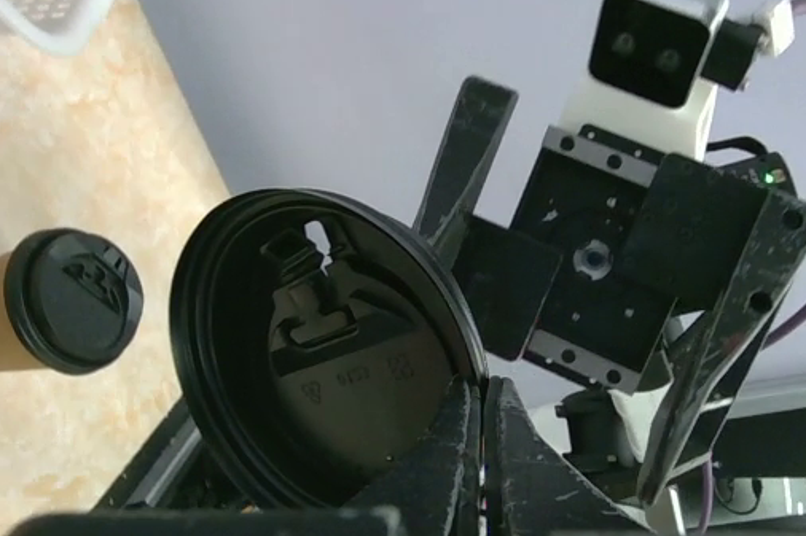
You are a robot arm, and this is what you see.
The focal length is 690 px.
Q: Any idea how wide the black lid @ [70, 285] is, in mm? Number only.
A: 82
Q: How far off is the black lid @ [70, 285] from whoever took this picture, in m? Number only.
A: 0.403
